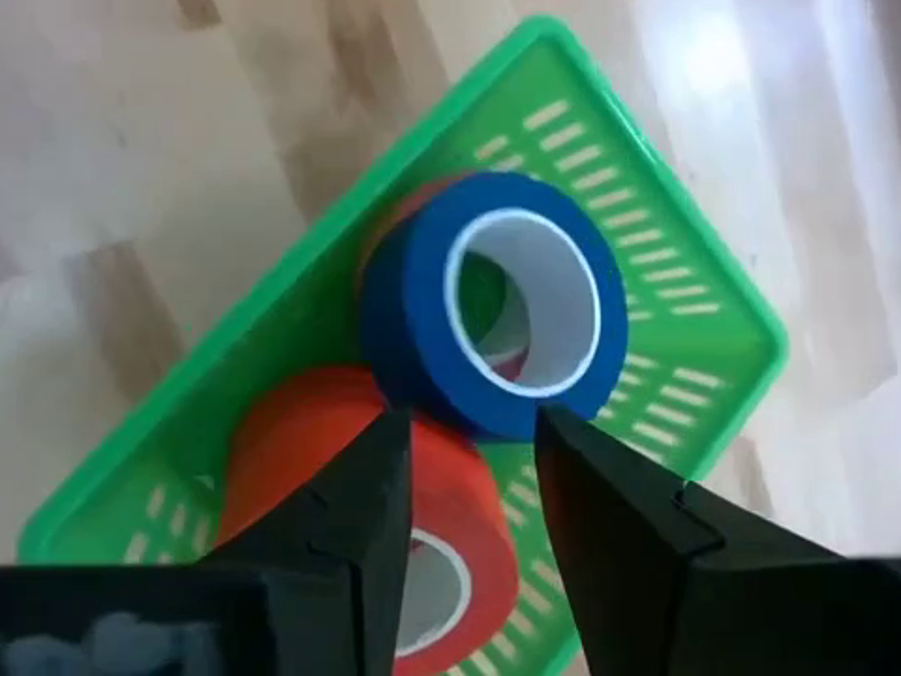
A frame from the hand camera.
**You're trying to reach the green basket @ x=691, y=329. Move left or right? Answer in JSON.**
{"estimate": "right"}

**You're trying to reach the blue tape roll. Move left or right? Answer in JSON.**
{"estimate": "left"}

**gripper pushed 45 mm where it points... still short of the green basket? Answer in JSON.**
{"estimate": true}

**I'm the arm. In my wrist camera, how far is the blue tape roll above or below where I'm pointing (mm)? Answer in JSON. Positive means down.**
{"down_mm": -15}

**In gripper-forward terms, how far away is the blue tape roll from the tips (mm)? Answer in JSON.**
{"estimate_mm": 31}

